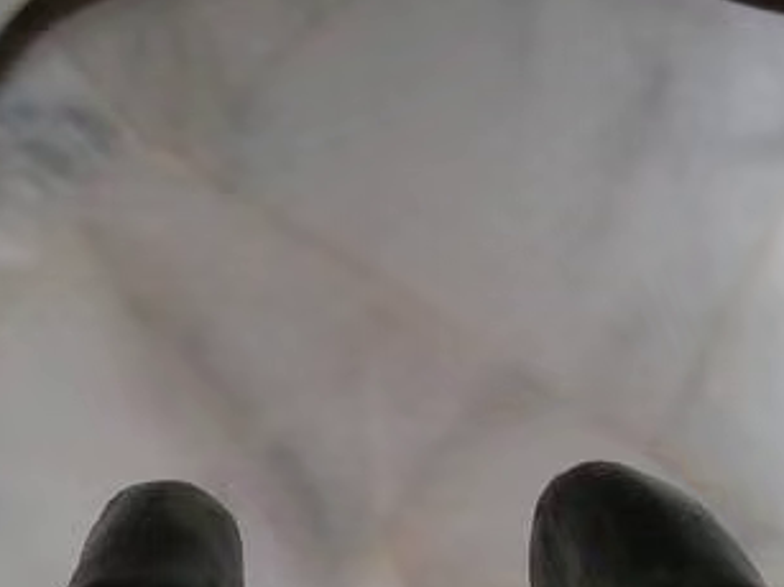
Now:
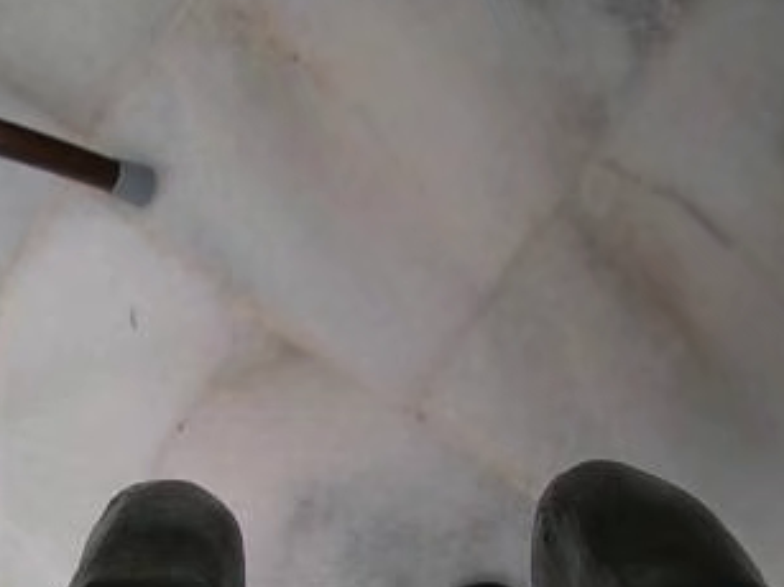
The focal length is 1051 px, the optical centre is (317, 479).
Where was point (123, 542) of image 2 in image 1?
on the gripper
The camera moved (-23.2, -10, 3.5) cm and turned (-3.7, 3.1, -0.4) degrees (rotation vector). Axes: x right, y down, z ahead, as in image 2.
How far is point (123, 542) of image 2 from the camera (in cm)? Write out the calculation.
Same point in image 1: it moves with the camera, so can't triangulate
Estimated depth ≈ 8.3 cm
